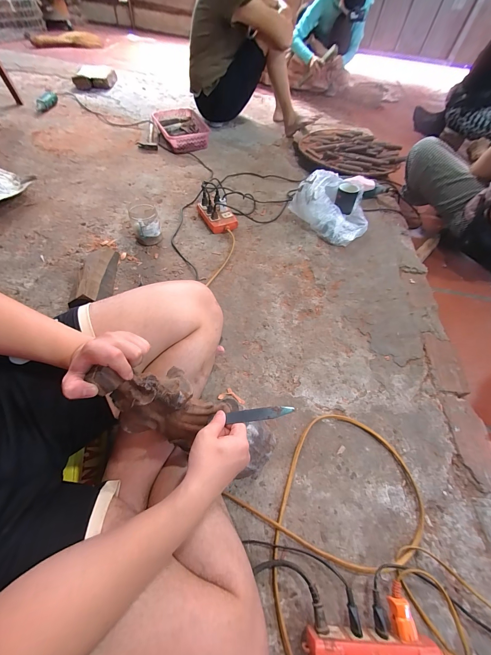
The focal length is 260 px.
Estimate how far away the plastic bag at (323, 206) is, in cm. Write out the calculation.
Opposite edges: (298, 188), (367, 229)
Real size ≈ 31.2 cm
Size in the image = √((367 − 298)² + (229 − 188)²) = 80 px
Depth = focal length × real size ÷ size in the image = 260 × 31.2 ÷ 80 = 101.4 cm
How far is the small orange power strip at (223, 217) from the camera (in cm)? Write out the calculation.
Opposite edges: (201, 218), (236, 218)
Real size ≈ 13.9 cm
Size in the image = 236 − 201 = 35 px
Depth = focal length × real size ÷ size in the image = 260 × 13.9 ÷ 35 = 103.3 cm
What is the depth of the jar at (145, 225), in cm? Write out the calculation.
Opposite edges: (140, 203), (151, 245)
Real size ≈ 15.0 cm
Size in the image = √((151 − 140)² + (245 − 203)²) = 43 px
Depth = focal length × real size ÷ size in the image = 260 × 15.0 ÷ 43 = 90.7 cm
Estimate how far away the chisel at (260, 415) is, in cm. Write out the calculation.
Opposite edges: (225, 419), (294, 410)
Real size ≈ 10.4 cm
Size in the image = √((294 − 225)² + (419 − 410)²) = 70 px
Depth = focal length × real size ÷ size in the image = 260 × 10.4 ÷ 70 = 38.6 cm
